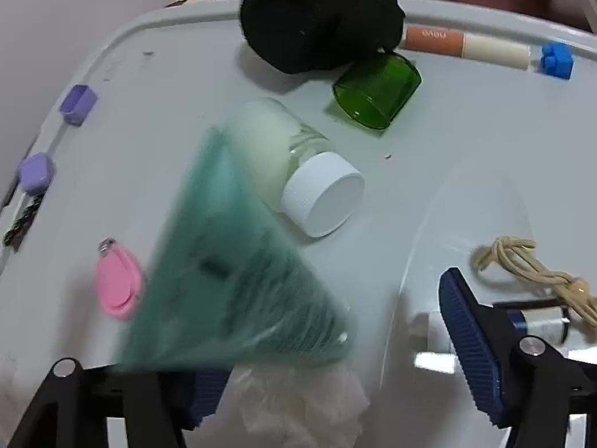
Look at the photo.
A sideways reach starts at the white-capped bottle seen at 286,160 and ends at the green cap seen at 376,92. Which image direction is that, left or right?
Answer: right
If a caption for this image read 'the green cap seen at 376,92 is on the left, the blue brick seen at 555,61 is on the right', would the caption contain an error?
Answer: no
Taking min over x of the image's centre point and the pink clipper case seen at 117,286, which would be picked, the centre or the object?
Answer: the object
Trading the positions of the blue brick seen at 555,61 and the white-capped bottle seen at 286,160, which of them, the blue brick seen at 555,61 or the white-capped bottle seen at 286,160, moves to the left?
Answer: the blue brick
